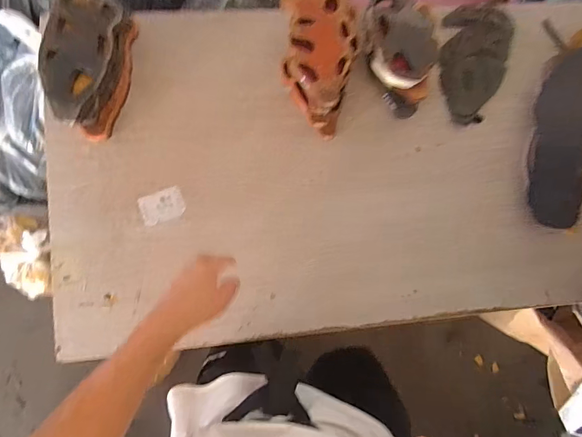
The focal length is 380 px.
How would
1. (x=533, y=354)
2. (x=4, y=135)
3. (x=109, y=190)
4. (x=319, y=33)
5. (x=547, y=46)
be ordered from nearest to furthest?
(x=319, y=33) → (x=109, y=190) → (x=547, y=46) → (x=4, y=135) → (x=533, y=354)

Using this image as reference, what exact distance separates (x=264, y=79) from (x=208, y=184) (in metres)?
0.215

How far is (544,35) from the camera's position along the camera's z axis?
29.59 inches

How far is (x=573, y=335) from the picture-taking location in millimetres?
1071

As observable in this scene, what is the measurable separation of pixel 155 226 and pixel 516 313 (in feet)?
3.857

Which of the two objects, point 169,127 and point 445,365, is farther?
point 445,365

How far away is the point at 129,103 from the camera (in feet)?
2.182

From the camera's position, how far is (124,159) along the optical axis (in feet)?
2.158

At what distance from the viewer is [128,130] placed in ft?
2.171

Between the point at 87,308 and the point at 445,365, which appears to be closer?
the point at 87,308

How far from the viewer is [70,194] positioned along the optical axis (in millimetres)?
640

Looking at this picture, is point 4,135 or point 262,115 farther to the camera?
point 4,135

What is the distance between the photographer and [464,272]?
0.675 metres

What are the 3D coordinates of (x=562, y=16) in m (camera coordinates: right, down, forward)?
(0.520, -0.387, 0.726)

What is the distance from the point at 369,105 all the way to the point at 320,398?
0.499m

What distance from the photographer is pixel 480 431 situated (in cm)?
141.8

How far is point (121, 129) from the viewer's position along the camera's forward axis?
65.9 centimetres

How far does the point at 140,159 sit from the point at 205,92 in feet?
0.549

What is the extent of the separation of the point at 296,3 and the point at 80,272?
56.4 centimetres

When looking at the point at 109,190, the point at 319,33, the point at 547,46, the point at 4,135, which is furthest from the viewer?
the point at 4,135

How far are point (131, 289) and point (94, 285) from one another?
0.196 ft

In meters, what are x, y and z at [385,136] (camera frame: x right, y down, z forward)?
(0.175, -0.153, 0.709)

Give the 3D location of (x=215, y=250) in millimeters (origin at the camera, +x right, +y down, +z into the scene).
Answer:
(-130, 56, 666)
